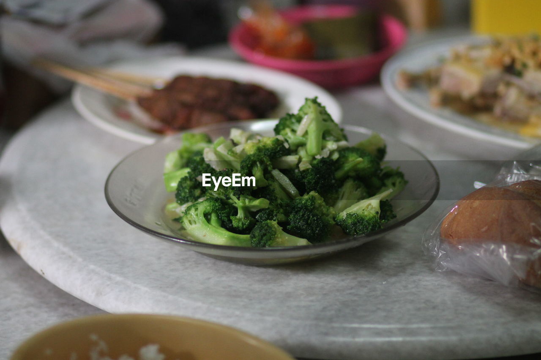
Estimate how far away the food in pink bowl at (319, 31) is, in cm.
105.0
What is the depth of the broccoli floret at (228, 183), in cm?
73.3
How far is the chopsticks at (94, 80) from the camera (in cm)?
95.7
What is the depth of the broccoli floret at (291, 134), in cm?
76.3
